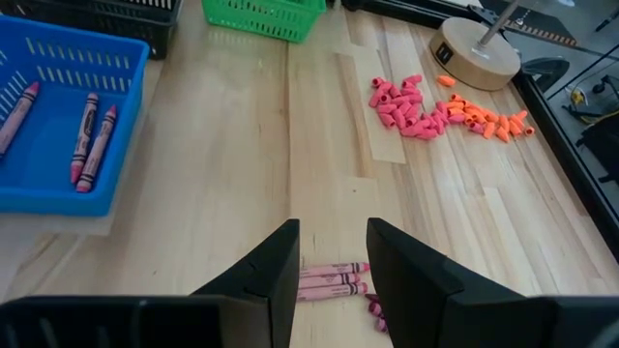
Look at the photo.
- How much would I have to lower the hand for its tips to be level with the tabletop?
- about 15.4 cm
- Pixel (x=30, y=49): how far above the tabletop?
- about 3.5 cm
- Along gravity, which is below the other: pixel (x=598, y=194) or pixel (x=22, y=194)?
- pixel (x=598, y=194)
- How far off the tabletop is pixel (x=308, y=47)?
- about 0.0 cm
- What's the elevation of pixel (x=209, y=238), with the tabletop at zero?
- about 0.0 cm
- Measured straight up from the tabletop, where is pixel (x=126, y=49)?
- about 5.1 cm
